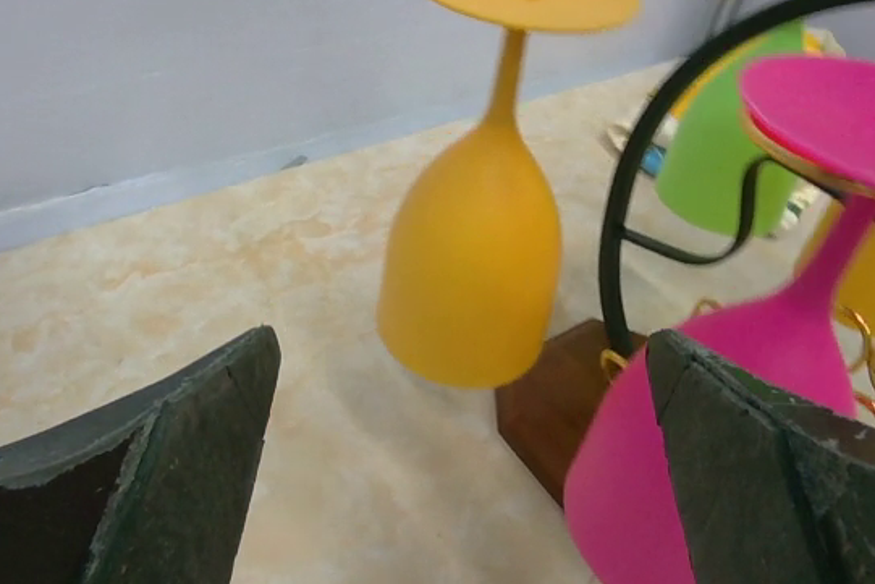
What is the projected distance from the fingertips to the stem at (507, 81) along the approach direction?
a: 6.8 cm b: 12.0 cm c: 2.2 cm d: 3.8 cm
b
what's the side-to-side gap from the fingers to the stem at (507, 81)
Measure in cm.
1.5 cm right
